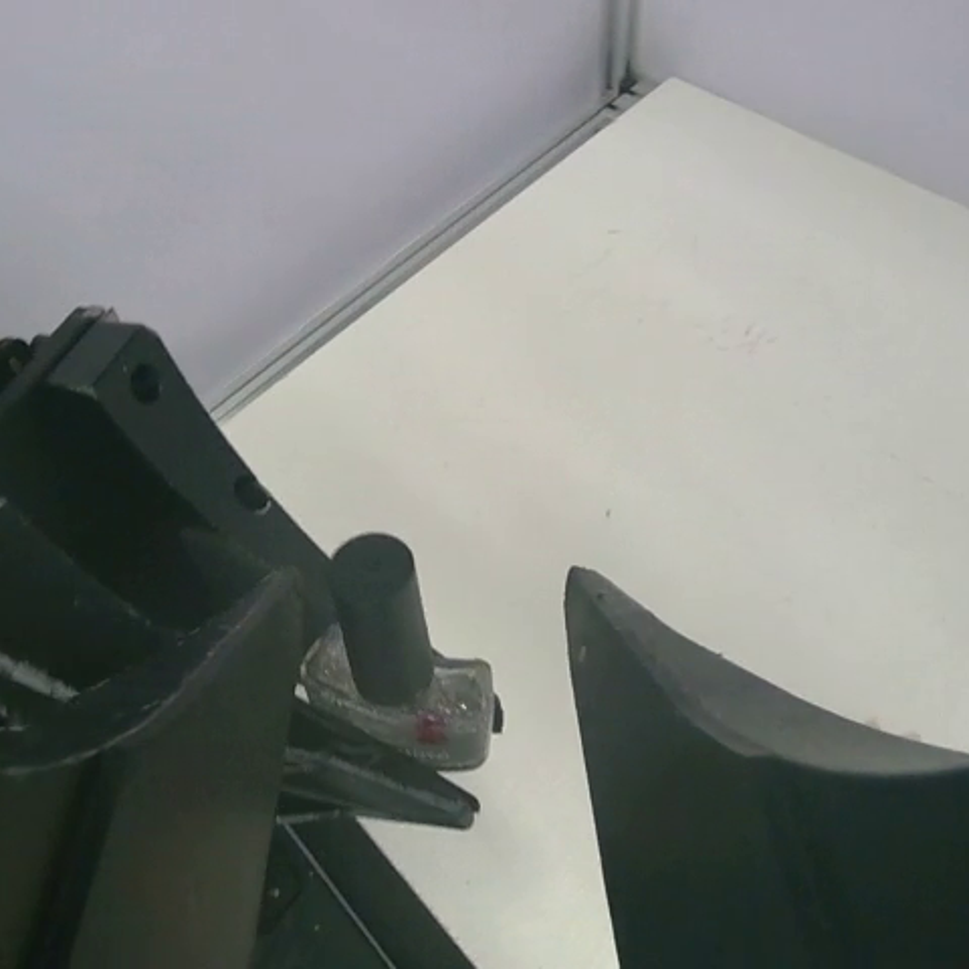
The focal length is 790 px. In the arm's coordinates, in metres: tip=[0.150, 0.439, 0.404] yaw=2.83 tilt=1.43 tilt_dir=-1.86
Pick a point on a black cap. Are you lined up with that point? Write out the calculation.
Black cap: at (370, 574)
Going straight down, the gripper lands at: (533, 849)
Gap right in the picture ~ -0.009 m
Gap up in the picture ~ -0.003 m
Picture right, in the arm's axes = (cos(yaw), sin(yaw)) = (cos(2.83), sin(2.83)) = (-0.952, 0.307)
Picture up, in the arm's axes = (-sin(yaw), cos(yaw)) = (-0.307, -0.952)
Move = gap right * picture right + gap up * picture up = -0.009 * (-0.952, 0.307) + (-0.003) * (-0.307, -0.952) = (0.009, 0.000) m
Target = tip + move = (0.150, 0.439) + (0.009, 0.000) = (0.159, 0.439) m
Length of the move = sqrt(0.009**2 + 0.000**2) = 0.009 m
Lined up (within 0.02 m)? 0.009 < 0.02, so yes
